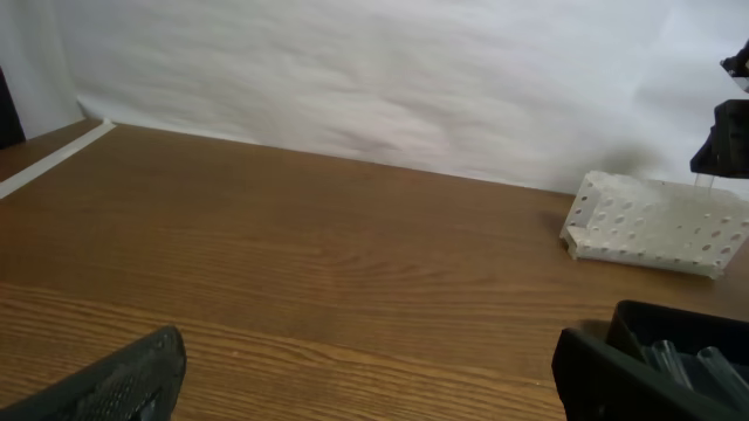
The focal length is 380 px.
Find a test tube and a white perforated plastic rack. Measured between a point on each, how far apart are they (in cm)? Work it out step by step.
Test tube: at (710, 357), depth: about 32.6 cm
White perforated plastic rack: at (646, 222), depth: about 42.8 cm
Gap in the image plane: about 11.5 cm
Depth gap = 42.8 - 32.6 = 10.2 cm
Distance = sqrt(gap in the image plane^2 + depth gap^2) = sqrt(11.5^2 + 10.2^2) = 15.4 cm
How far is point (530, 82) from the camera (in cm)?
54.6
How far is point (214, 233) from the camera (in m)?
0.42
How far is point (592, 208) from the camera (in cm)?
43.0
